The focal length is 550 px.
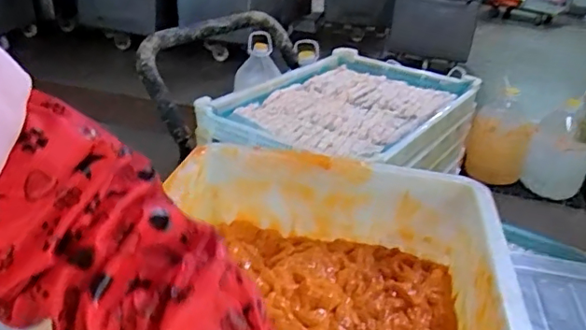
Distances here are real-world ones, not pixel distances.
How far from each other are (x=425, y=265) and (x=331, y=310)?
0.487 feet

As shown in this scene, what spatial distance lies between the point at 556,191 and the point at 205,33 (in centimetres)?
207.8

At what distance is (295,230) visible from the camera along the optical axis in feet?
2.456

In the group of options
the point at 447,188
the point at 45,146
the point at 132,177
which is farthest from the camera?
the point at 447,188

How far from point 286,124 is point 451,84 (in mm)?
485

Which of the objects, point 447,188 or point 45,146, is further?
point 447,188

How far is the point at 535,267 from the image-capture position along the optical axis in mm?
807

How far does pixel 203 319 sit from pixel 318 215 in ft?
1.585

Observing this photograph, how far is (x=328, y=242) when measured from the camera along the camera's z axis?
73.8 cm

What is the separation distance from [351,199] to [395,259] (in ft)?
0.315

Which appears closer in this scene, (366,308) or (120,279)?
(120,279)

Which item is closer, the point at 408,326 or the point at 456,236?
the point at 408,326

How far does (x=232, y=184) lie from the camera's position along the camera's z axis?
741 mm

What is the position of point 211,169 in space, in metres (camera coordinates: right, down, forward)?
(-0.110, 0.006, 0.739)

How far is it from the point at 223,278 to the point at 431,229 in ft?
1.647

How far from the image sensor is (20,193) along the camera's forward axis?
0.899 feet

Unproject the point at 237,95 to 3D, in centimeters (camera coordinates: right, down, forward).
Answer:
(-12.2, -15.1, 120.4)

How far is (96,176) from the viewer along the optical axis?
1.027 ft

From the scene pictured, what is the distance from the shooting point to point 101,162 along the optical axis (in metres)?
0.313

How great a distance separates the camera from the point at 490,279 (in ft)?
1.819

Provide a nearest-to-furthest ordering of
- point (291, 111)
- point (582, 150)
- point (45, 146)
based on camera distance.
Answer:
point (45, 146)
point (291, 111)
point (582, 150)

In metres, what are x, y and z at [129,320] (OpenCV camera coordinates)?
(-0.082, 0.078, 0.275)

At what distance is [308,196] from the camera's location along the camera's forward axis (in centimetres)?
73.4
